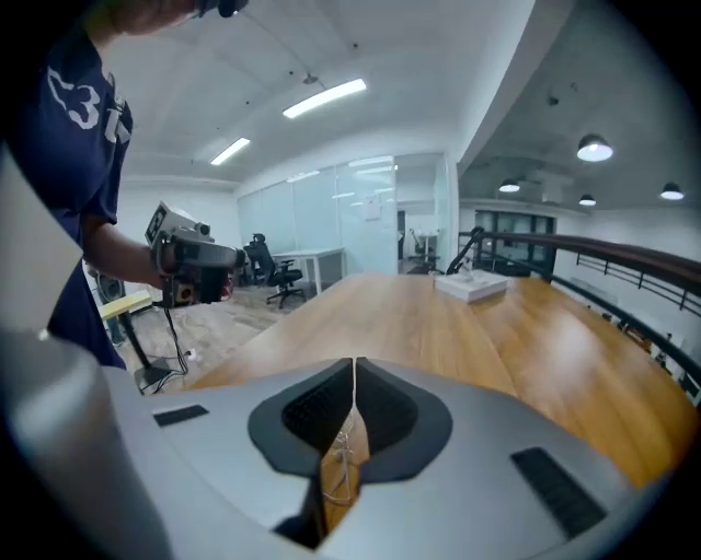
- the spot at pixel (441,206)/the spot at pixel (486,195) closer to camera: spot at pixel (441,206)
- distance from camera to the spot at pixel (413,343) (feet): 1
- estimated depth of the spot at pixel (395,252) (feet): 10
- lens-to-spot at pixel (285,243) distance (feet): 12
